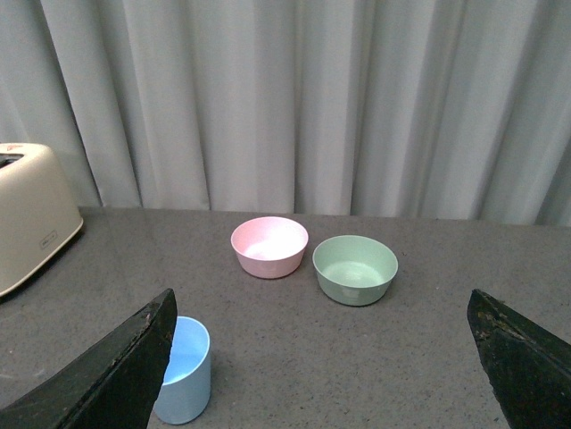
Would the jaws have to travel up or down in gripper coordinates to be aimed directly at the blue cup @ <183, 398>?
It's down in the gripper's frame.

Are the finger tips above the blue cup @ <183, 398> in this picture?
Yes.

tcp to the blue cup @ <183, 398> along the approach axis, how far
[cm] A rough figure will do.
12cm in the pointing direction.

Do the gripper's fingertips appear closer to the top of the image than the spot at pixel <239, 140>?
No.

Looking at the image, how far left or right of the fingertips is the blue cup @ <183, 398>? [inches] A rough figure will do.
4in left.

